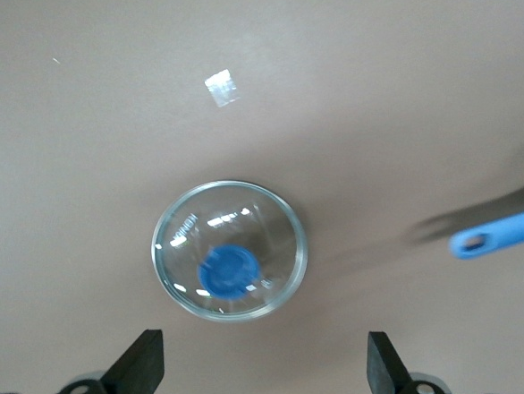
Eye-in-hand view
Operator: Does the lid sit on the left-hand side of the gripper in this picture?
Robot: Yes.
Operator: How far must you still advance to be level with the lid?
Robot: Close to 0.208 m.
